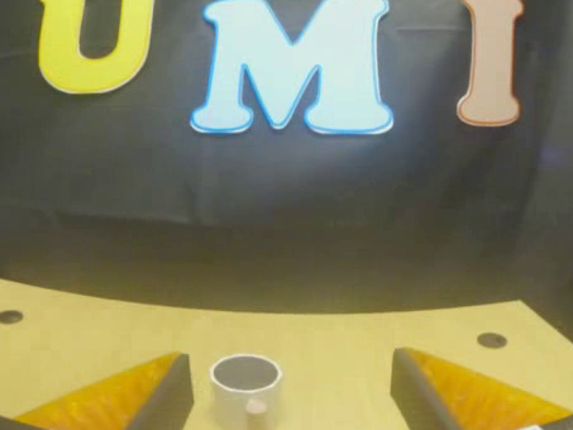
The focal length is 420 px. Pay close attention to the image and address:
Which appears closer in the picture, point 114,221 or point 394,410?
point 394,410

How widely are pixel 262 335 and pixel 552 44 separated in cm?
86.0

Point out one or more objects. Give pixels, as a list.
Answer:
- white cup (246, 386)

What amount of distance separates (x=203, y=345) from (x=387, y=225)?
1.328 ft

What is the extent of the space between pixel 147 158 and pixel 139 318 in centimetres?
34.1

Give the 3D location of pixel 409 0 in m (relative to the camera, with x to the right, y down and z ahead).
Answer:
(0.237, -0.461, 0.655)

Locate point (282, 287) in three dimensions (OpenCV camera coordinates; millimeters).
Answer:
(-8, 159, 771)

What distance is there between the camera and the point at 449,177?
0.712 metres

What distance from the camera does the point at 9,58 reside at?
0.707 m

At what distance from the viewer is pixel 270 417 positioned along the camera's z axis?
42.7 cm

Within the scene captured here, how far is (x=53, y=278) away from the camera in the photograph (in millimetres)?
789

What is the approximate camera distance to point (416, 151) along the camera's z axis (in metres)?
0.701

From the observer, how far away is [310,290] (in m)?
0.771

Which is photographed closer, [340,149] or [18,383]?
[18,383]

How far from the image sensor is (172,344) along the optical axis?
629 mm

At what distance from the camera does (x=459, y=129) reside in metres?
0.691

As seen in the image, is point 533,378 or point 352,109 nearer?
point 533,378

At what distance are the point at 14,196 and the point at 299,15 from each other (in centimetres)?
74.4
